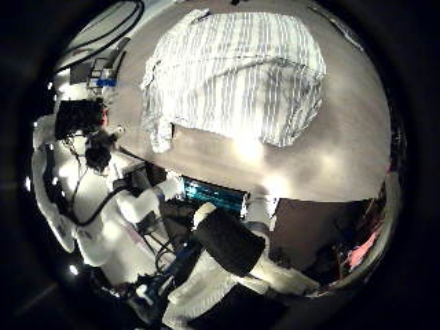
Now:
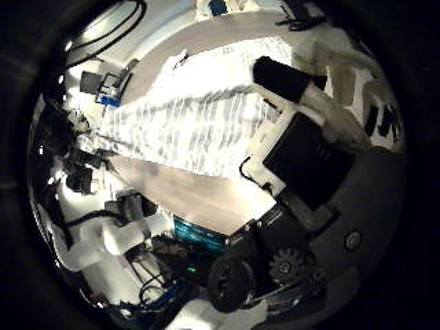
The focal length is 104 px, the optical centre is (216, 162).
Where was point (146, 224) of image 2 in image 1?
[160, 190]
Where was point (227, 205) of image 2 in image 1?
[233, 161]
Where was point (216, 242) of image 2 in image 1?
[222, 199]
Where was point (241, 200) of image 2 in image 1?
[244, 155]
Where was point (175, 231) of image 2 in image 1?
[185, 194]
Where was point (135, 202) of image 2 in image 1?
[141, 176]
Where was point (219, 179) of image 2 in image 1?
[225, 139]
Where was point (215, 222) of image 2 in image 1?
[222, 176]
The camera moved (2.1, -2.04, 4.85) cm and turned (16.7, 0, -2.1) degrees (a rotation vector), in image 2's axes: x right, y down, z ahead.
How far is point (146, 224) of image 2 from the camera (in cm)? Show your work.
In image 1: (160, 190)
Lens distortion: too large to triangulate
Estimated depth ~ 34.9 cm
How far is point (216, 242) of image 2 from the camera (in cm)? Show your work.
In image 1: (222, 199)
Lens distortion: too large to triangulate
Estimated depth ~ 35.6 cm
